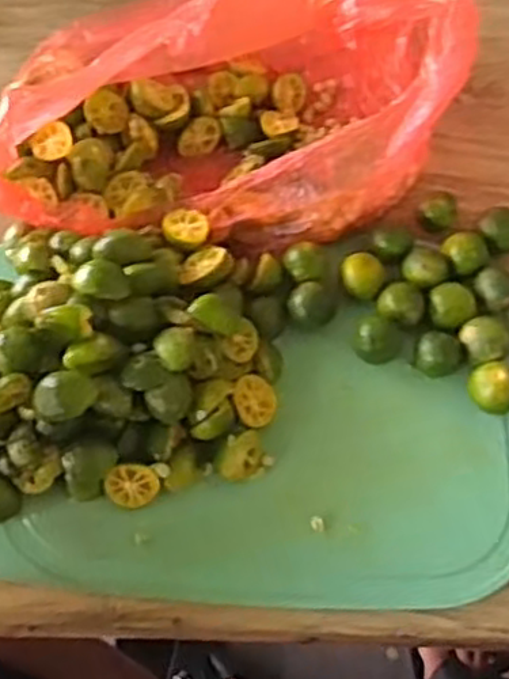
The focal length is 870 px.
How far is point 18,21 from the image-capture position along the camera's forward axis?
581 mm

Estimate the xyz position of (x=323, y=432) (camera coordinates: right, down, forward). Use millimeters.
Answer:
(35, 48, 451)

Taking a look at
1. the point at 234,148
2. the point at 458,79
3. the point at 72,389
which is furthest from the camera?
the point at 234,148

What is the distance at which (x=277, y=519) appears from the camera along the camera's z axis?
16.93 inches

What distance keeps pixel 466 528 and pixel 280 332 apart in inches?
5.39

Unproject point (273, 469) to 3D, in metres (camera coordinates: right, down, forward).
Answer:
(0.009, 0.065, 0.438)

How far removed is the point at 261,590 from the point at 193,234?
0.188 meters

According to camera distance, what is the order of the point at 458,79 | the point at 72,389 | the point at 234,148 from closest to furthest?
the point at 72,389, the point at 458,79, the point at 234,148

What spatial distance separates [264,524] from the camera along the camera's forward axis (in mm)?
429

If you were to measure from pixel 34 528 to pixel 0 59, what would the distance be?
1.046 ft

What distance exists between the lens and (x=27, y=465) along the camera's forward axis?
16.24 inches

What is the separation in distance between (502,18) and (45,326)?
412mm

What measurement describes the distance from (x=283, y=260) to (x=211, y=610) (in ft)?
0.621

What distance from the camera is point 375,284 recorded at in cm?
47.5

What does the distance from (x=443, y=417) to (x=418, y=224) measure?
11.8 centimetres

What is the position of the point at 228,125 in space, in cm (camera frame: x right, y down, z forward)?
(-1.6, -13.1, 53.1)

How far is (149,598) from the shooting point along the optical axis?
411 millimetres

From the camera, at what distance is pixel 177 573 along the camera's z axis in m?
0.416

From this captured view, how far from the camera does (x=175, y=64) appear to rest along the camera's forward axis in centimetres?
54.5

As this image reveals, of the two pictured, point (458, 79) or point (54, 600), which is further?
point (458, 79)

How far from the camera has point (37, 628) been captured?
1.349 feet

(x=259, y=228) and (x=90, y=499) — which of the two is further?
(x=259, y=228)

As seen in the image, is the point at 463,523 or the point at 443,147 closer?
the point at 463,523
